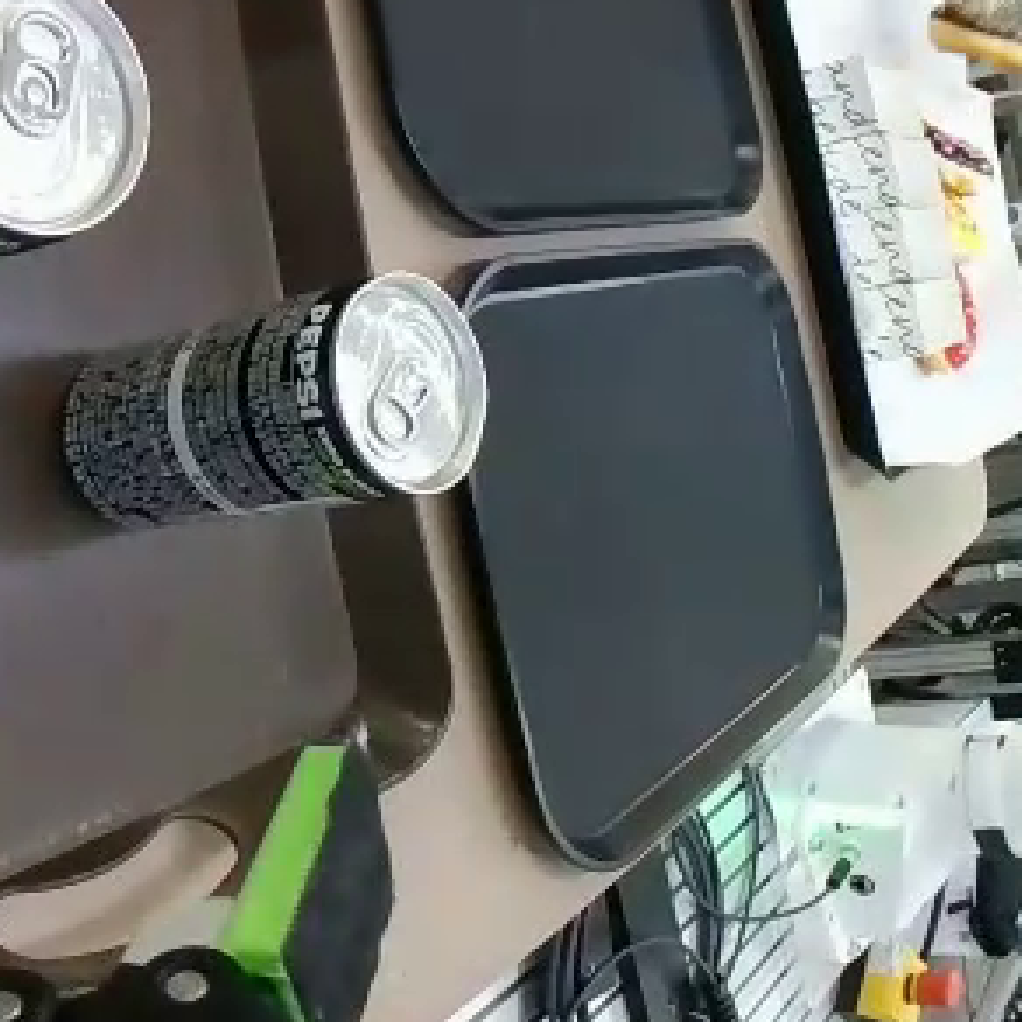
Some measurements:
- 1 inch of clearance, enough for the black can at (344,393)?
- no
- distance camera the black can at (344,393)
(Unit: inches) A rough figure will do.
- 10 inches
